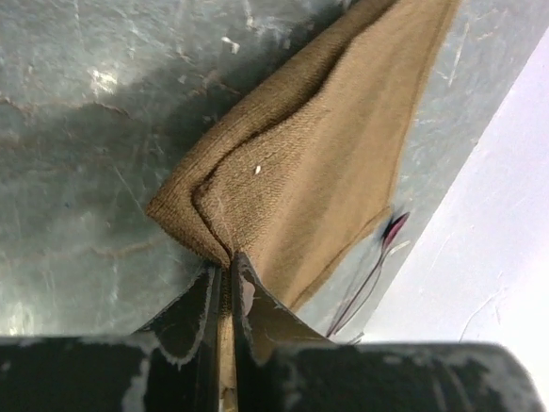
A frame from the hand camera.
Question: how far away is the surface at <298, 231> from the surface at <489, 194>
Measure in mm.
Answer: Estimated: 566 millimeters.

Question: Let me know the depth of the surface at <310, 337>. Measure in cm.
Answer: The depth is 7.7 centimeters.

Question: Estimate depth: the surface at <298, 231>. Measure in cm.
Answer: 25.7 centimeters from the camera.

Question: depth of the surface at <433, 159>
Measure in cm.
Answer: Maybe 50.4 centimeters.

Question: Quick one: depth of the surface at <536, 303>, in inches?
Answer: It's 26.5 inches away.

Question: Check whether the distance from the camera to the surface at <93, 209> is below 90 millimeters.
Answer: No.

